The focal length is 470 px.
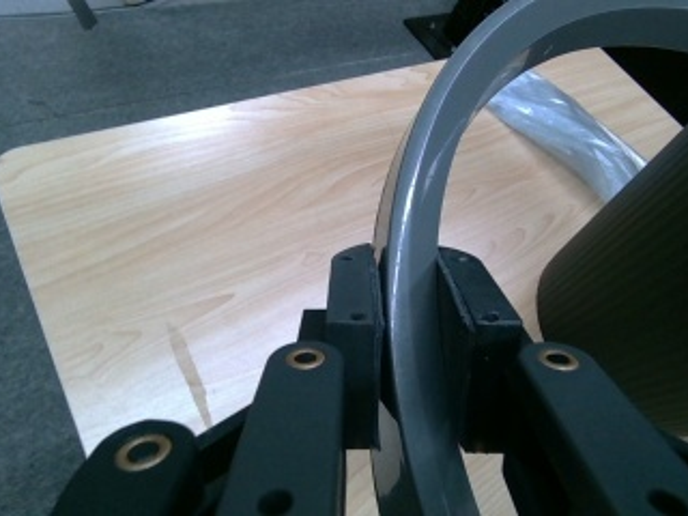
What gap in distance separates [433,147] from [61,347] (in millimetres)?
320

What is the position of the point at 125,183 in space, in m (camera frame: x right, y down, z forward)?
(-0.184, -0.063, 0.400)

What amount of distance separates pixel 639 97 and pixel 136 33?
1.388 m

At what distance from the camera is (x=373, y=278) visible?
0.300 feet

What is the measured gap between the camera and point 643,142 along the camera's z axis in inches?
23.84

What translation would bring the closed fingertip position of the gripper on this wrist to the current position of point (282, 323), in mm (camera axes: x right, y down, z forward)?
(-61, 44, 256)

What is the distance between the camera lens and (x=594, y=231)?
37.6 centimetres

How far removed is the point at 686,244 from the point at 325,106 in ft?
1.170

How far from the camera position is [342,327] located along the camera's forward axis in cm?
7.6

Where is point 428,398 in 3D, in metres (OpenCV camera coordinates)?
(0.015, 0.025, 0.083)

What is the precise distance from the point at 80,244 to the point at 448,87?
342 millimetres

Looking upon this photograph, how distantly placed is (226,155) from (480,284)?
0.392 meters

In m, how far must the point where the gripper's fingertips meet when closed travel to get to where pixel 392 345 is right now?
0.029

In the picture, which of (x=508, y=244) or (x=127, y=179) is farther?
(x=508, y=244)

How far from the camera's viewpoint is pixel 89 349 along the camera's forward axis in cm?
32.8

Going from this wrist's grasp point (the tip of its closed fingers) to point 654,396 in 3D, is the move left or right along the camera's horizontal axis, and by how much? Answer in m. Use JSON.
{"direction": "right", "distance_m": 0.214}

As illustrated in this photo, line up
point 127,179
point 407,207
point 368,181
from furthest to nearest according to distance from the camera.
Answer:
point 368,181, point 127,179, point 407,207

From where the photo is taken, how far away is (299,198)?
43.3 cm

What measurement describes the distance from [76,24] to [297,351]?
169.0 cm

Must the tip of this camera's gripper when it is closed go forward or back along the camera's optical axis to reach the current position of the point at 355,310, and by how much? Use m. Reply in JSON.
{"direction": "back", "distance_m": 0.034}

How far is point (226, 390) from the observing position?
0.335m

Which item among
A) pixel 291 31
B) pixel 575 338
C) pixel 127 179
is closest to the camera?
pixel 575 338

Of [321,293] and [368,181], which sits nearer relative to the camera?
[321,293]

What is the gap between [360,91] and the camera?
528 millimetres

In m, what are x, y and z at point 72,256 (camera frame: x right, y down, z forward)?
(-0.205, -0.001, 0.358)

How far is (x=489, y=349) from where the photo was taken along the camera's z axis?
0.073m
